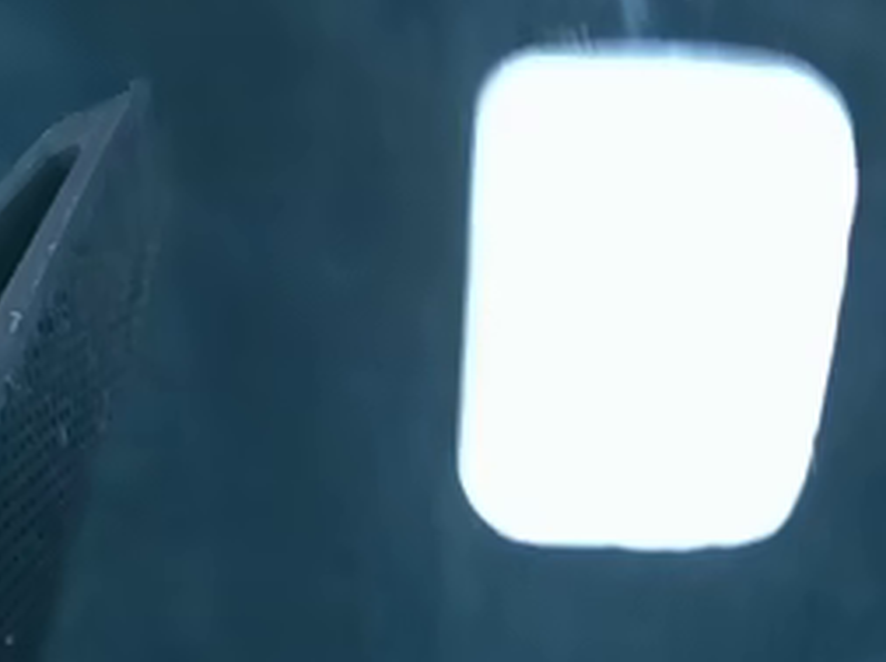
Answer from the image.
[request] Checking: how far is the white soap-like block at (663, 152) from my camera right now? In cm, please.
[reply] That's 18.7 cm.
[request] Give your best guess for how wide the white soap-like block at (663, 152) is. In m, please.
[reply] Looks like 0.064 m.
